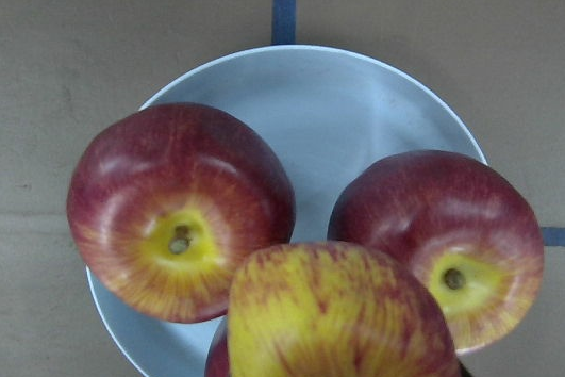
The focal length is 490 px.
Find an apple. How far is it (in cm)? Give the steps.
Location: (180, 191)
Endpoints: (105, 285), (247, 126)
Apparent span = sqrt((247 - 105)^2 + (285 - 126)^2) = 213 px
Actual span ≈ 7.1 cm
Distance = focal length * actual span / apparent span = 490 * 7.1 / 213 = 16.3 cm
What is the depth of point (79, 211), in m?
0.155
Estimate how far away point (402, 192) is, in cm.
16.6
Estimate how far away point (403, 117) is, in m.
0.212
